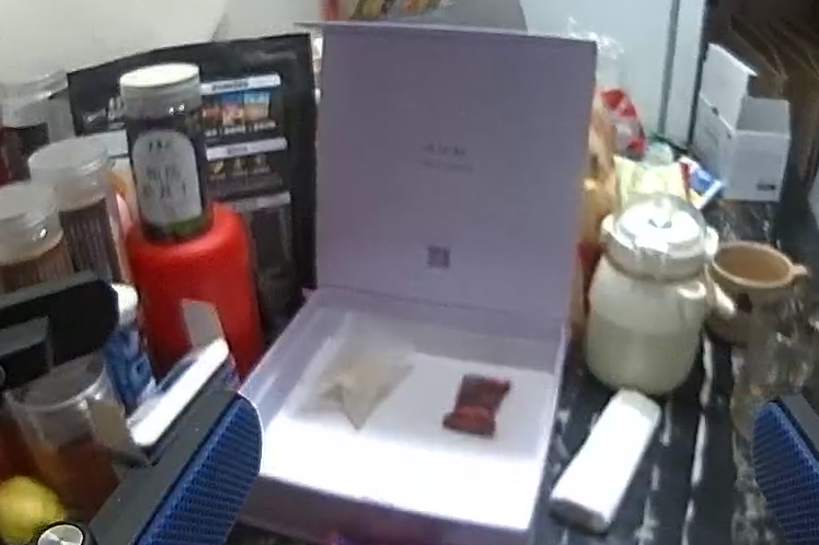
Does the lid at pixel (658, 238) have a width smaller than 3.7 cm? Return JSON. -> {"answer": false}
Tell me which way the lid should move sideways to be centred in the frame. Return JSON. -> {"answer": "left"}
